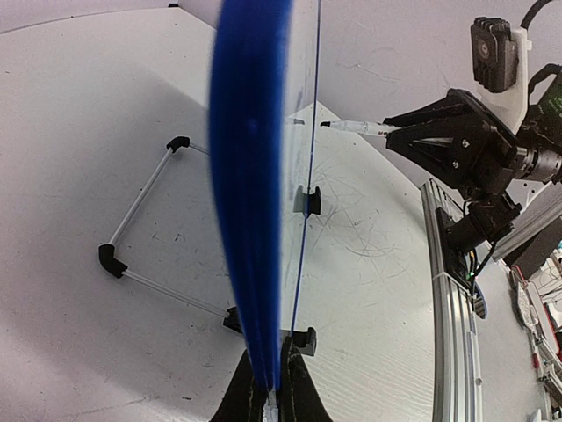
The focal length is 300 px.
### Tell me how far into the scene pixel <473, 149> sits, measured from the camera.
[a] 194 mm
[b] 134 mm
a

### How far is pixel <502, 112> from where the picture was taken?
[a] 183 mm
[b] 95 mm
a

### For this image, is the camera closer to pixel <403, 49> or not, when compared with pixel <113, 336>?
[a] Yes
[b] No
b

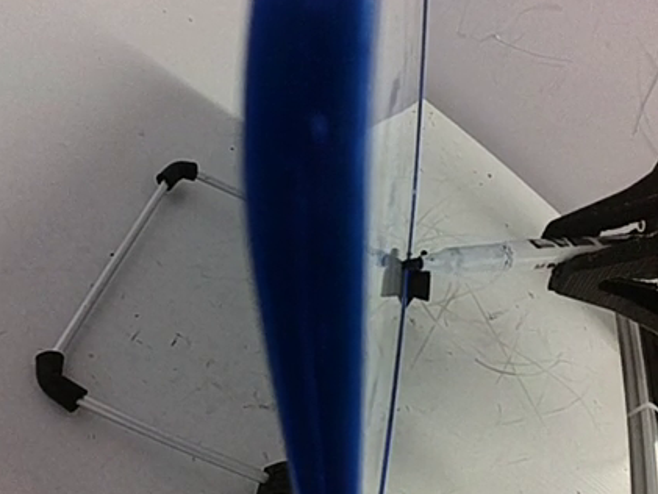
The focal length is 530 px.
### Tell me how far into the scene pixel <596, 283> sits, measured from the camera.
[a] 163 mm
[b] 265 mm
a

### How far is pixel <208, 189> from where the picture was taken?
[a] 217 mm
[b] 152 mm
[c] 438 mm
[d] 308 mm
d

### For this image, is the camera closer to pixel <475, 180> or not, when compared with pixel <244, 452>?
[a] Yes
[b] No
b

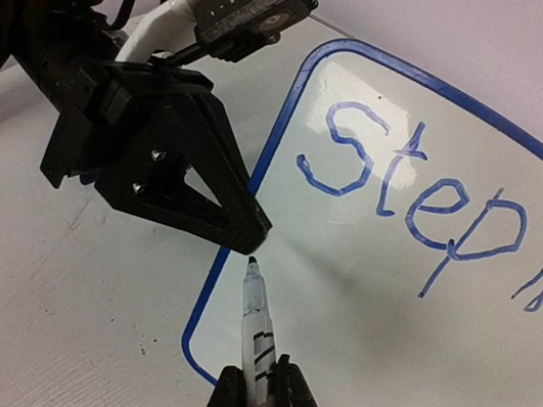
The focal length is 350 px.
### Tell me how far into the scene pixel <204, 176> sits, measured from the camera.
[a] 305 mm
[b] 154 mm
b

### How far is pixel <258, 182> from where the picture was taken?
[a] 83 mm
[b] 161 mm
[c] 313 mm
b

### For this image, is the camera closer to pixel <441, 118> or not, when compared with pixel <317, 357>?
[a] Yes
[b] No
a

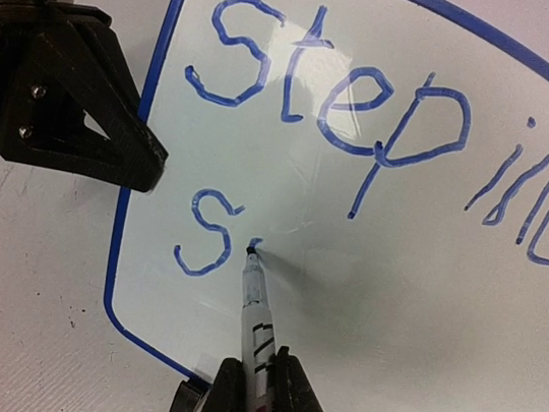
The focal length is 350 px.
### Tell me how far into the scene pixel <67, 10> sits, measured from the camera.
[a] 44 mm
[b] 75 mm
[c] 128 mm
c

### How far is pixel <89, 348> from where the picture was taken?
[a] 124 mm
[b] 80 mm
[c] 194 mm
c

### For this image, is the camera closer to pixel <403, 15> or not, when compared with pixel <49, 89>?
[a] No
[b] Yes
b

